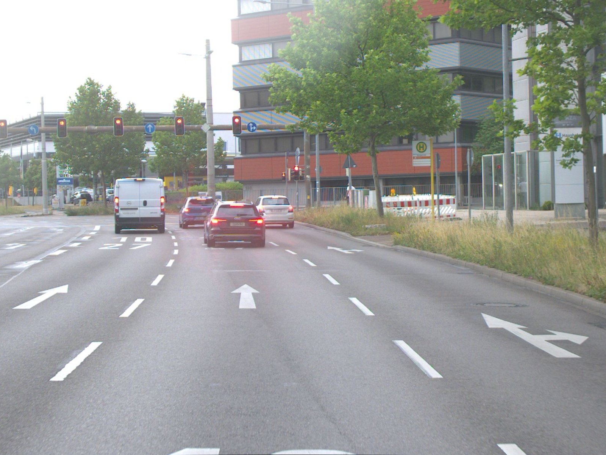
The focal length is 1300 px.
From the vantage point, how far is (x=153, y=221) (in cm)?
5198

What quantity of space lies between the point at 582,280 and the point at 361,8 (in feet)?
99.6

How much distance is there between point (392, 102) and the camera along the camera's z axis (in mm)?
49628

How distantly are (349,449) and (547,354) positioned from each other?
18.7 ft

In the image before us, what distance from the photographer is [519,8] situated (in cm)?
2416

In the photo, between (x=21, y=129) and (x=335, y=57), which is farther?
(x=21, y=129)

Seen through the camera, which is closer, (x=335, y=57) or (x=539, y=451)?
(x=539, y=451)

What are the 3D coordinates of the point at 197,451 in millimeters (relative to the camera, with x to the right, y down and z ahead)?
(-663, 1389, 8112)

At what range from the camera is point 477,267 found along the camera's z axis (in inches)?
1130

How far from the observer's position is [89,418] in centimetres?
944

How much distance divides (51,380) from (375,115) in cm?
4088

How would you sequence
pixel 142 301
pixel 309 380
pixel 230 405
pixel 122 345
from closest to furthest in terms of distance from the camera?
pixel 230 405
pixel 309 380
pixel 122 345
pixel 142 301

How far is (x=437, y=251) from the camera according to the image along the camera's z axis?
35.0 metres

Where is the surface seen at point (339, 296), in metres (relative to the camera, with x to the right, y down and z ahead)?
(0.60, 1.11, 21.03)

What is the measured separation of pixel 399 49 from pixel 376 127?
315 cm

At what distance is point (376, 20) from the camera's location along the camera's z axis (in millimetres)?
51343

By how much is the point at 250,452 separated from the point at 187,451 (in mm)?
394

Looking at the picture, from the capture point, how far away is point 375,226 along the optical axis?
49.1 m

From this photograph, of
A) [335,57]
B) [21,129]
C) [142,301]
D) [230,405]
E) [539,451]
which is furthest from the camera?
[21,129]

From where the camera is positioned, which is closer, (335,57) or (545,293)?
(545,293)

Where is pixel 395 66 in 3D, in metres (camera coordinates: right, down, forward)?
(3.50, -6.06, 49.24)

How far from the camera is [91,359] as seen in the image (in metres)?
12.8

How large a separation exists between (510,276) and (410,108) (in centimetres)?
3136
